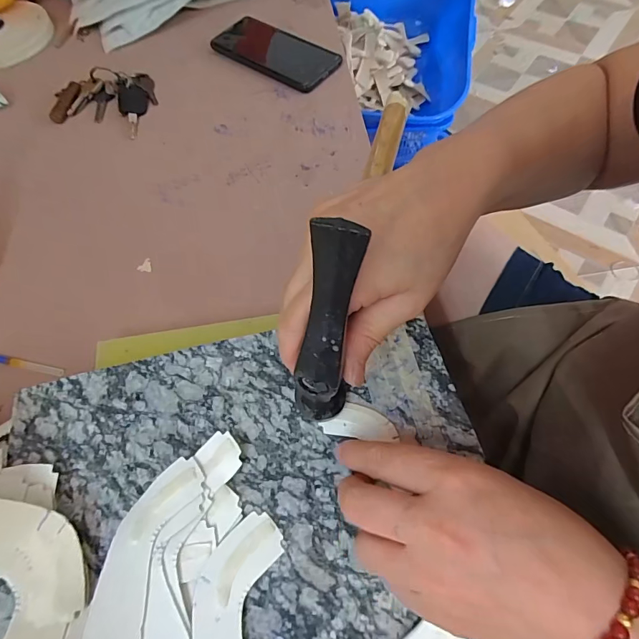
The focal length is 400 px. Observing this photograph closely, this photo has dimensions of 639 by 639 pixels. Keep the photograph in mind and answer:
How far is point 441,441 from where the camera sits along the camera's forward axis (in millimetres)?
259

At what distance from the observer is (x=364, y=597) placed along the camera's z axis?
22.3cm

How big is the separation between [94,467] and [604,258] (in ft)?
4.220

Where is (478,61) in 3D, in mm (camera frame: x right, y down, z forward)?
(598, -973, 1506)

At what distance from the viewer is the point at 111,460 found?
0.263 m

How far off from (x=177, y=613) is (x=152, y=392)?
5.22 inches

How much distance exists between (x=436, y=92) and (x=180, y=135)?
88.0 cm

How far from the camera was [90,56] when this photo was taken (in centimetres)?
53.0

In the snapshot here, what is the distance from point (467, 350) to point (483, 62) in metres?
1.524

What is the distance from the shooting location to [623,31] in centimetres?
152.4

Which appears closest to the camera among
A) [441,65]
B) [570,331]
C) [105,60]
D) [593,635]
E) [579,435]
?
[593,635]

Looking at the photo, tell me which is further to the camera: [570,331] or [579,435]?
[570,331]

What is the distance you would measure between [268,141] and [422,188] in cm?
29.2

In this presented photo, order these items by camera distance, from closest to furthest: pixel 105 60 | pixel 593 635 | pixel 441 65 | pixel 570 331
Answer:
pixel 593 635 < pixel 570 331 < pixel 105 60 < pixel 441 65

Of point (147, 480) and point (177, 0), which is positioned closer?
point (147, 480)

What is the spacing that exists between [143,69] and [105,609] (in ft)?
1.854

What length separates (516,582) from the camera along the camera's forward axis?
16.4 centimetres

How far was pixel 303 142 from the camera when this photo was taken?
0.438 meters

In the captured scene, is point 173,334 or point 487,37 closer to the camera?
point 173,334

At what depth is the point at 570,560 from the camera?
167 mm

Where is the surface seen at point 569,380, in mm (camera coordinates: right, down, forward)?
(209, 51, 333)

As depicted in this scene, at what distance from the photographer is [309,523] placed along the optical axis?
241 mm

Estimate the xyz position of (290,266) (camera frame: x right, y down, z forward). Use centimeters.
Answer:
(-2.6, -4.8, 36.5)
